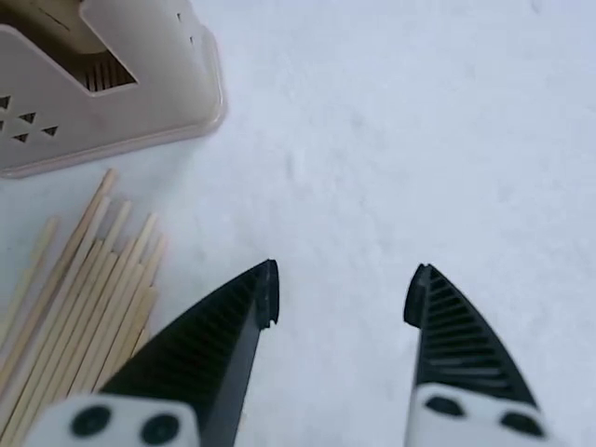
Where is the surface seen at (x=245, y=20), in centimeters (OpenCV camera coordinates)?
(-3.7, -12.1, 25.2)

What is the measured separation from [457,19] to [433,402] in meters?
0.226

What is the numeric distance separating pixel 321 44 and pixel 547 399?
0.712 ft

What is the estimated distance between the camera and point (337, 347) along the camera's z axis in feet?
0.686

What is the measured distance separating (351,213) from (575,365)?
0.415 feet

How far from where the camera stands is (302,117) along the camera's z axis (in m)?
0.236

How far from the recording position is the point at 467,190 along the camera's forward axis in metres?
0.217

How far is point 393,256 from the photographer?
21.5 cm

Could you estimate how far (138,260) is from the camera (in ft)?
0.754

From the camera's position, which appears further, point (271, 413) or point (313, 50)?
point (313, 50)

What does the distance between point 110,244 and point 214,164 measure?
0.072 m

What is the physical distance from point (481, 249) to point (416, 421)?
0.504ft

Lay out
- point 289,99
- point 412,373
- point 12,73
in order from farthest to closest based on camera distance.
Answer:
point 289,99
point 412,373
point 12,73

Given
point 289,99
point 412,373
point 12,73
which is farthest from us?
point 289,99

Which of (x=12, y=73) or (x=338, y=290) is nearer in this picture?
(x=12, y=73)

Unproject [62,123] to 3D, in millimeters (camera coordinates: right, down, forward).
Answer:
(-118, -49, 204)

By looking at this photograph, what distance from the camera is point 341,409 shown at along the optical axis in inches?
8.01

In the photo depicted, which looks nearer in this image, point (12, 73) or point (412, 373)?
point (12, 73)

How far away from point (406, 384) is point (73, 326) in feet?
0.577

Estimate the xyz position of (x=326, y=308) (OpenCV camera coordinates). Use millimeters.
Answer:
(10, 43, 214)

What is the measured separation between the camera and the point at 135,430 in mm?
70

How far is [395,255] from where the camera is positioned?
215 millimetres

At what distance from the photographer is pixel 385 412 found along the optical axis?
20.1 centimetres
